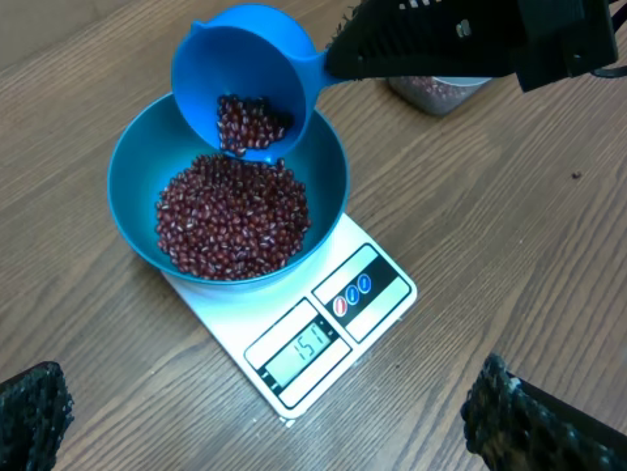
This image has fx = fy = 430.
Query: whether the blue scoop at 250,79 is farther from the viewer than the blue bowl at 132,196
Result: nope
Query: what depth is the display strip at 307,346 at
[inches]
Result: 13.0 inches, roughly.
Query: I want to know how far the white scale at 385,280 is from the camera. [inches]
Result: It's 14.1 inches away.
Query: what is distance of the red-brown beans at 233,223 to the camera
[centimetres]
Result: 32.2 centimetres, roughly.
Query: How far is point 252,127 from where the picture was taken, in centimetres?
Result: Roughly 25.3 centimetres.
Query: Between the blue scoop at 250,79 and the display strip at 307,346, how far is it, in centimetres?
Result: Around 19.8 centimetres.
